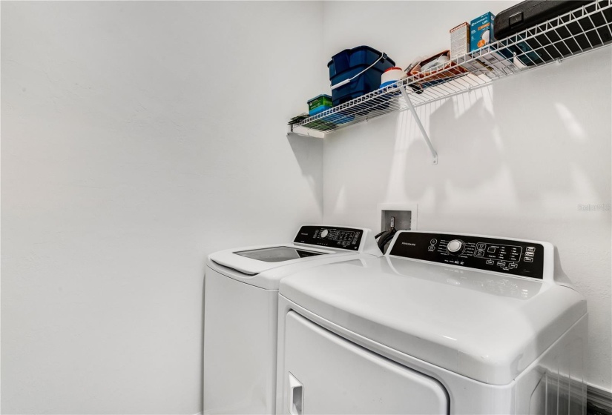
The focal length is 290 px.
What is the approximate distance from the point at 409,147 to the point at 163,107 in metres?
1.21

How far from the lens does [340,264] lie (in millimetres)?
1104

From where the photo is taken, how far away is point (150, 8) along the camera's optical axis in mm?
1303

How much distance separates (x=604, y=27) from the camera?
85cm

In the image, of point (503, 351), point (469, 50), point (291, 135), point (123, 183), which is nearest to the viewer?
point (503, 351)

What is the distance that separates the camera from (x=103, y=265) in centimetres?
119

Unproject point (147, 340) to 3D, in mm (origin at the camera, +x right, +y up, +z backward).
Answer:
(-711, -599, -1299)

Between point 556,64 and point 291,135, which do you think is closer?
point 556,64

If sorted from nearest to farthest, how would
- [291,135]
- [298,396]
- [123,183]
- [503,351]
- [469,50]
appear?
[503,351]
[298,396]
[469,50]
[123,183]
[291,135]

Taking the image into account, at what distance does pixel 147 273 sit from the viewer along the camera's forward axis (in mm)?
1294

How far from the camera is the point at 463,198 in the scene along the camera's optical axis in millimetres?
1277

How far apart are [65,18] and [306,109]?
1.21m

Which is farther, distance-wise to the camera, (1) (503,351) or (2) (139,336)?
(2) (139,336)

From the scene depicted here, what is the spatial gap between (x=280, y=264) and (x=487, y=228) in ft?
2.85

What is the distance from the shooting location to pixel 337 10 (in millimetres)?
1923

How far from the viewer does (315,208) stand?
194cm

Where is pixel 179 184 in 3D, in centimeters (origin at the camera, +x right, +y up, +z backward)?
(-60, 11, -137)

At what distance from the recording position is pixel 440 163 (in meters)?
1.36

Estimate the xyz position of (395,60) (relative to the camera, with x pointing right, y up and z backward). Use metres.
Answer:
(0.49, 0.81, -1.59)

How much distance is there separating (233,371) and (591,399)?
1.21m

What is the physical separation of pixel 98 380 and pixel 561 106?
2.06 metres

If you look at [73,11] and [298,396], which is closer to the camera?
[298,396]

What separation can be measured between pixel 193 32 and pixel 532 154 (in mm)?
1590
